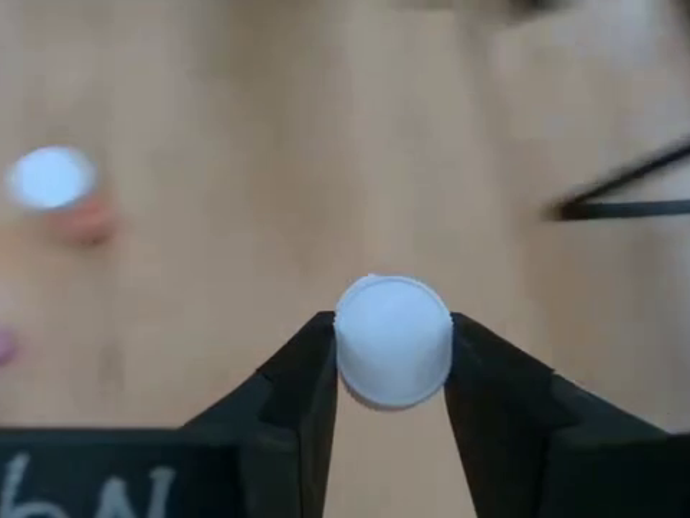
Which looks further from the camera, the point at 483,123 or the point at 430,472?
the point at 483,123

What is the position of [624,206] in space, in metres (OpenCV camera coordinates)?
(0.205, -0.039, 0.341)

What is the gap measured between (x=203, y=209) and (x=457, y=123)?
0.181 meters

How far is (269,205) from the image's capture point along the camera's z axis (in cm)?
26.8

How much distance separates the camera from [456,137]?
317mm

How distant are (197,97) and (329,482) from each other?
0.227 m

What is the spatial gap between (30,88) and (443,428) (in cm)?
29.3

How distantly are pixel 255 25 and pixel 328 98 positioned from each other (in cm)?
6.7

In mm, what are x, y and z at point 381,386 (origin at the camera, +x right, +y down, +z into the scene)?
(7, 25, 92)

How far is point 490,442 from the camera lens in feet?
0.250

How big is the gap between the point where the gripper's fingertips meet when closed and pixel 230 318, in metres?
0.154

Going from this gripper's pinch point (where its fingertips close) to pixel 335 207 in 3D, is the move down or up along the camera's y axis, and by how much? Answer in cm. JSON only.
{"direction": "up", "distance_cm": 4.9}

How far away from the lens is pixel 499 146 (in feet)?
1.067

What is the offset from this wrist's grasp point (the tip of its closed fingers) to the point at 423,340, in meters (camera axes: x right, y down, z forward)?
(0.006, -0.002, -0.015)

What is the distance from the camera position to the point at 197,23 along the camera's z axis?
0.287 m

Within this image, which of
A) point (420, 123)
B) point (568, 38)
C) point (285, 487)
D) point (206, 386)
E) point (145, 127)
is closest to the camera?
point (285, 487)

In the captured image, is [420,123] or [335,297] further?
[420,123]

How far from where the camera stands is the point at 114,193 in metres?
0.246

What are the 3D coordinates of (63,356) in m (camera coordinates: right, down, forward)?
(-0.134, 0.046, 0.220)

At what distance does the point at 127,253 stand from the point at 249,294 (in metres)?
0.066

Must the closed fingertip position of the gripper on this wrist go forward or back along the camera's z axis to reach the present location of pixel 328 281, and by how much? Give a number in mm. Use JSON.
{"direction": "forward", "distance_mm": 156}

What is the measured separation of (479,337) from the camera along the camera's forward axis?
93 mm

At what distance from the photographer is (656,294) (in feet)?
1.077

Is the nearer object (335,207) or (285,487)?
(285,487)

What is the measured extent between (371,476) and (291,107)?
0.218 metres

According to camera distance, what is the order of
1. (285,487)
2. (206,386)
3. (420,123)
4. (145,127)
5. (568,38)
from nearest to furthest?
(285,487)
(206,386)
(145,127)
(420,123)
(568,38)

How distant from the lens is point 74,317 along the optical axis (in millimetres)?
226
